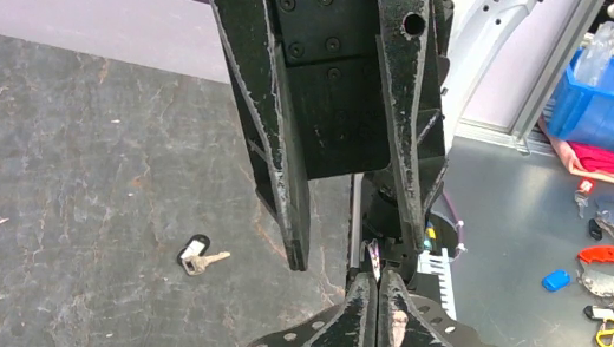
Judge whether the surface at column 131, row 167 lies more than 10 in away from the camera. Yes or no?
yes
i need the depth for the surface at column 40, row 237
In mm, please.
It's about 576 mm away.
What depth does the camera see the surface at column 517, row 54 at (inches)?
I'd estimate 32.0 in.
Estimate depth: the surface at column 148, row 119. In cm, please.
Approximately 75.6 cm.
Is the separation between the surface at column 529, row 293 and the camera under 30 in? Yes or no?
yes
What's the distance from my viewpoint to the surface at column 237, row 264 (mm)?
Depth: 585 mm.
